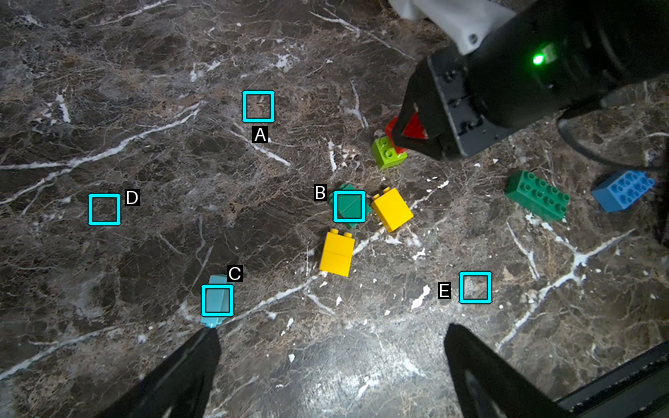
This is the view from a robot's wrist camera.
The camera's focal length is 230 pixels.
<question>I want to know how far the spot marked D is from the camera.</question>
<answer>25.4 centimetres</answer>
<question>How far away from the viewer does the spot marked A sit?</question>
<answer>30.3 centimetres</answer>
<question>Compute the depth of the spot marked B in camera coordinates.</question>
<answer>26.6 centimetres</answer>
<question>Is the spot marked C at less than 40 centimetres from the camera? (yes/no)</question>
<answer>Yes</answer>
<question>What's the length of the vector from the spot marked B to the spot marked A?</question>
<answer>17.0 centimetres</answer>
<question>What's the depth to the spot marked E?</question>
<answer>27.3 centimetres</answer>
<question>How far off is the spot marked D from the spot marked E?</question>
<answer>42.4 centimetres</answer>
